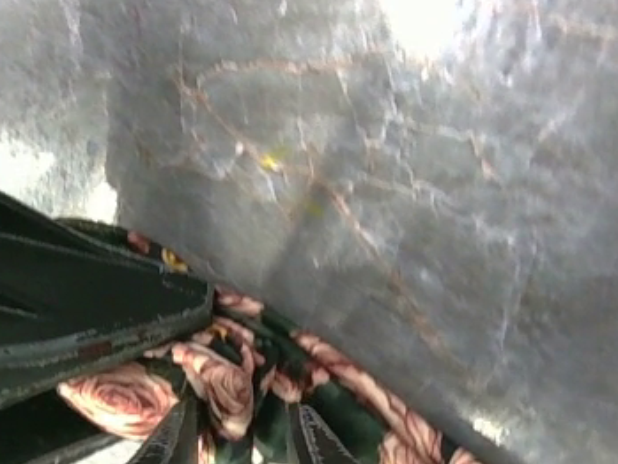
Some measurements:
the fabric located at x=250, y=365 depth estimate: 14.9 centimetres
